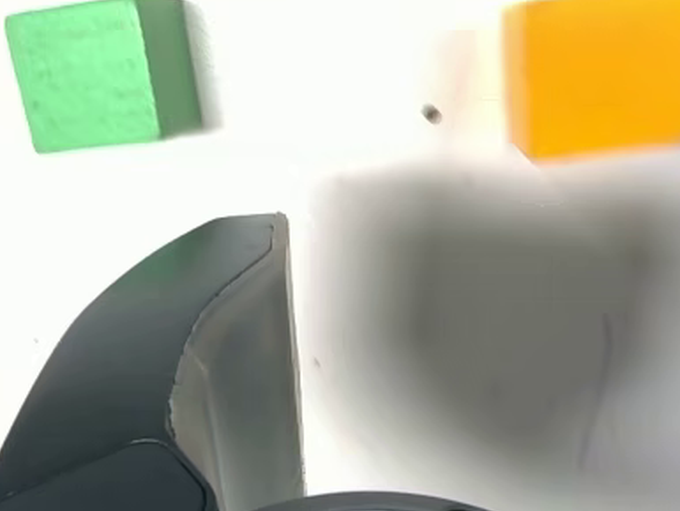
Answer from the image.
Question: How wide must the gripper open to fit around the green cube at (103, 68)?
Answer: 5.2 centimeters

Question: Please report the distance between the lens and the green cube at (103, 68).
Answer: 18.9 centimeters

